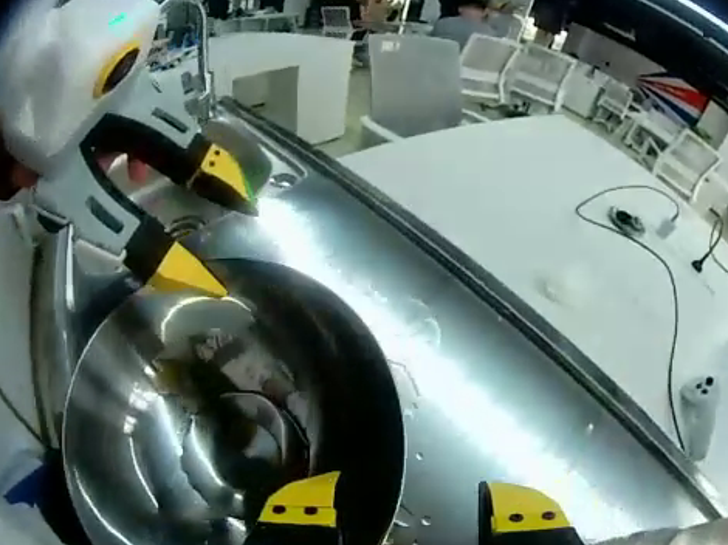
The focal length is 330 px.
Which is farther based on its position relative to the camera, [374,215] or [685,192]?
[685,192]

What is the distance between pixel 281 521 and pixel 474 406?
0.194 metres

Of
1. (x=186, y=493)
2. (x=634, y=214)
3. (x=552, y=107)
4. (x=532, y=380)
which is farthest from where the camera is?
(x=552, y=107)

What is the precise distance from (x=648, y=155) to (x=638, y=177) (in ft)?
6.149

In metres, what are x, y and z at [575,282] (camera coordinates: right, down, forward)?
(0.292, 0.006, 0.390)

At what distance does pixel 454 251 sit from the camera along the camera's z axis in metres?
0.328

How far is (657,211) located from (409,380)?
0.886 meters

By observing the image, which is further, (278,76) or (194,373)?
(278,76)

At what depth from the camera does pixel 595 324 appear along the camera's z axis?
0.342 metres

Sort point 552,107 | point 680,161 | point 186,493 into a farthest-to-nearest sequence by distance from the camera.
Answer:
point 552,107, point 680,161, point 186,493

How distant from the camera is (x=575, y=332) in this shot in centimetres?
33.1

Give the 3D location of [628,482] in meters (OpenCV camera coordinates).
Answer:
(0.223, 0.177, 0.169)

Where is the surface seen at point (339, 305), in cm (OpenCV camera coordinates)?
(-1.3, 1.7, 17.3)

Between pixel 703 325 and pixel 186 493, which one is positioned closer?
pixel 186 493

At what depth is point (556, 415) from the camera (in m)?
0.217

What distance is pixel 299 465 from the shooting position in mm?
178

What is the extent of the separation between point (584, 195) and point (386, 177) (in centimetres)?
43.6

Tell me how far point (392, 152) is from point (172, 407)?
0.537 m

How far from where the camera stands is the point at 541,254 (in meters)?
0.422

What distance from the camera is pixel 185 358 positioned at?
0.178 metres

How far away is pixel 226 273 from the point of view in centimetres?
18.5

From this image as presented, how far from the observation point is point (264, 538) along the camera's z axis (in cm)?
6.0

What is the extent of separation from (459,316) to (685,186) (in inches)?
110.43
